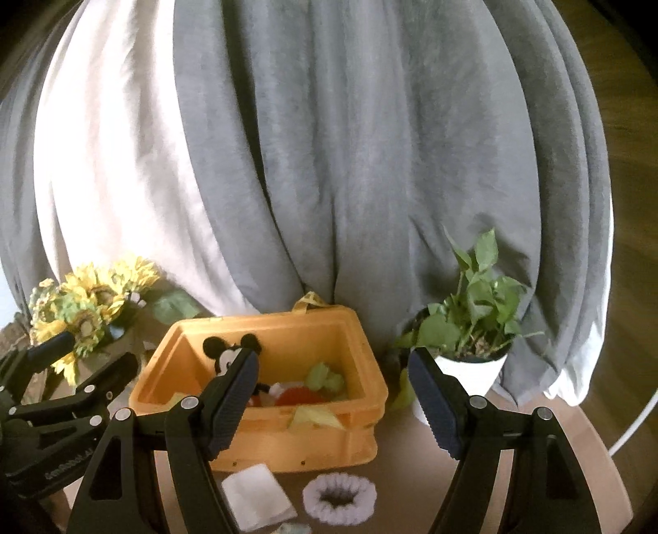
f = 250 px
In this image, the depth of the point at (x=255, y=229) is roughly 33.2 cm.
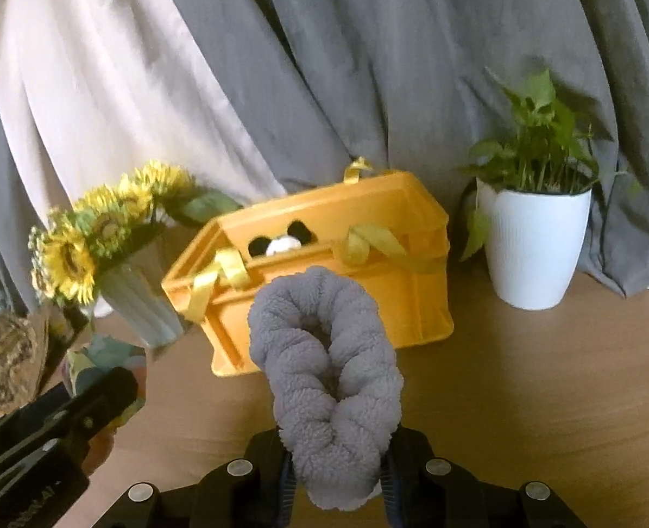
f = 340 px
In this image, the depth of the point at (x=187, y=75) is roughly 44.5 cm.
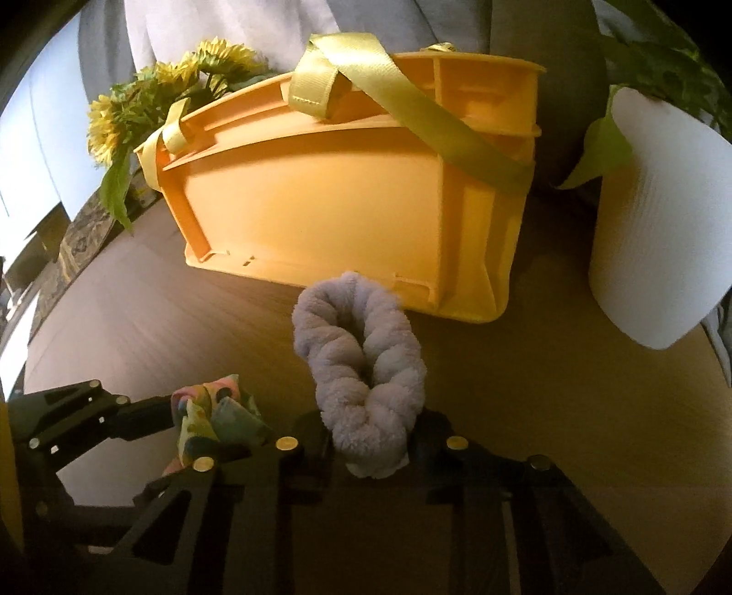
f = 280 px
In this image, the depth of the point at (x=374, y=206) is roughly 13.5 cm.
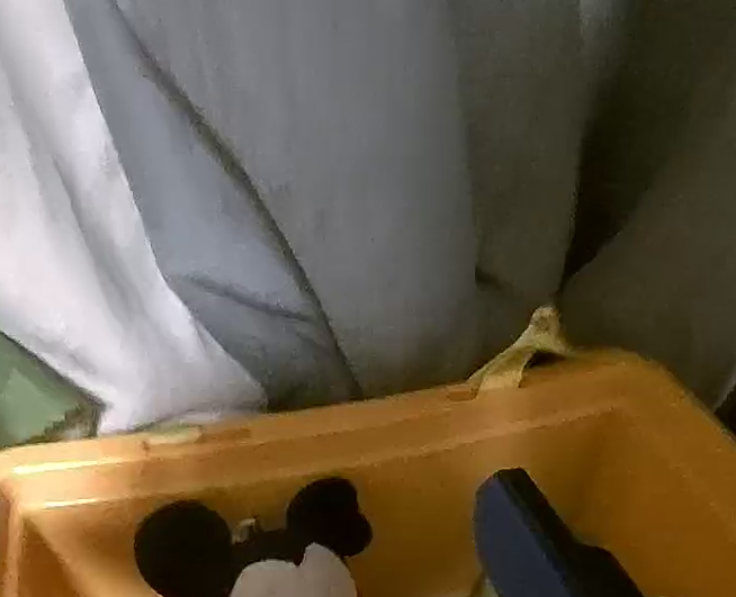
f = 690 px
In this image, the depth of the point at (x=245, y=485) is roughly 24.3 cm.
